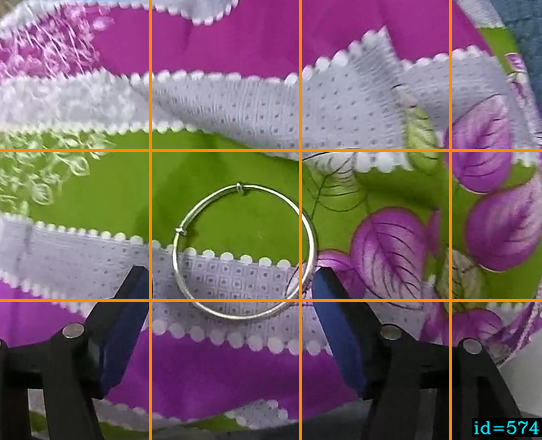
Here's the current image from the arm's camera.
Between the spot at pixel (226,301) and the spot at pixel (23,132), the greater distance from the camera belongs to the spot at pixel (23,132).
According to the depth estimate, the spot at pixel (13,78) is 16 centimeters from the camera.
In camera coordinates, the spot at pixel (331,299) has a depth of 10 centimeters.
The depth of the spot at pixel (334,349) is 9 centimeters.
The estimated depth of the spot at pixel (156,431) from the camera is 12 centimeters.
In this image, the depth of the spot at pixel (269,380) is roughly 12 centimeters.
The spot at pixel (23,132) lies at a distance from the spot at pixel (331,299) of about 22 centimeters.
